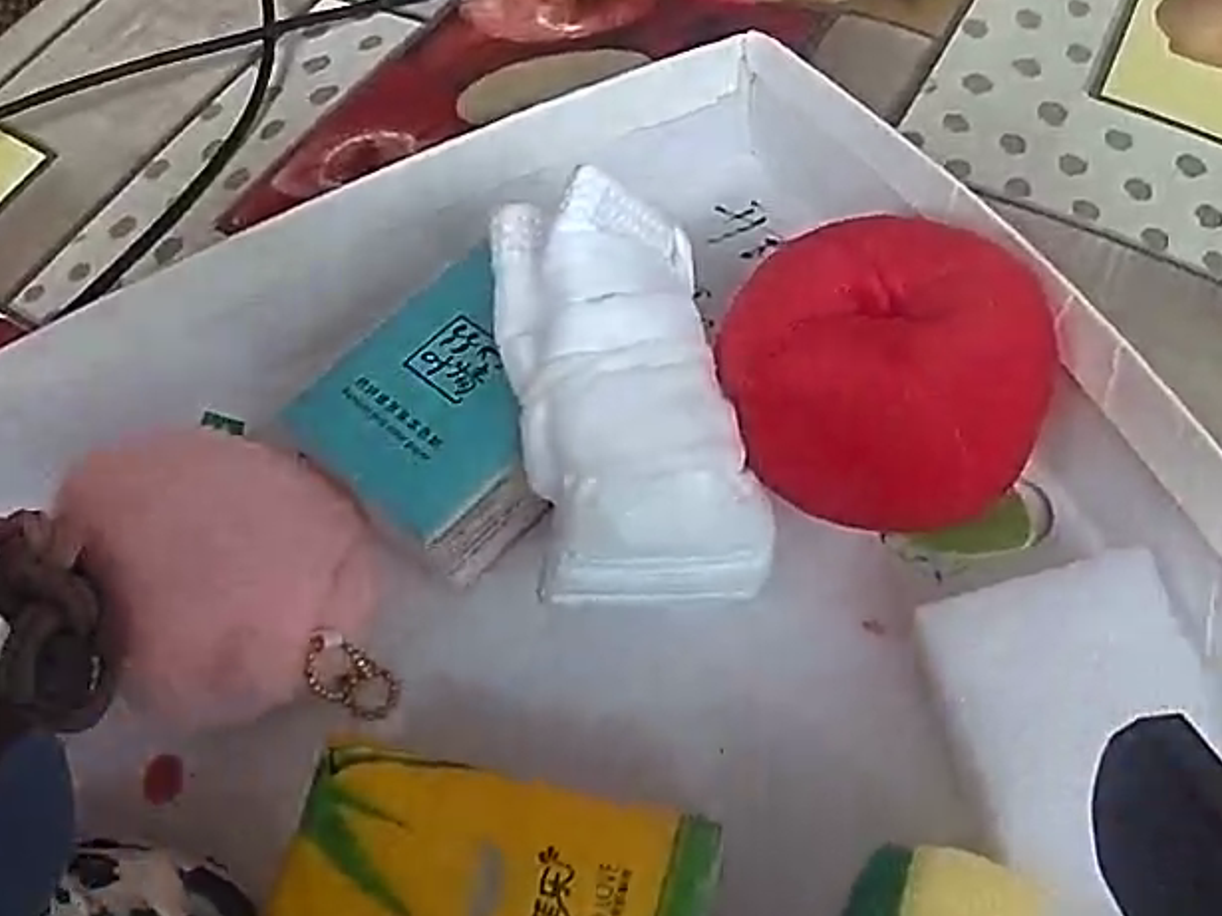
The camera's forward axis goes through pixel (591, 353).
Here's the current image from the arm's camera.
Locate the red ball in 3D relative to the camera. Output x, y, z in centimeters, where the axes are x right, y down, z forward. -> (5.7, -0.1, 22.6)
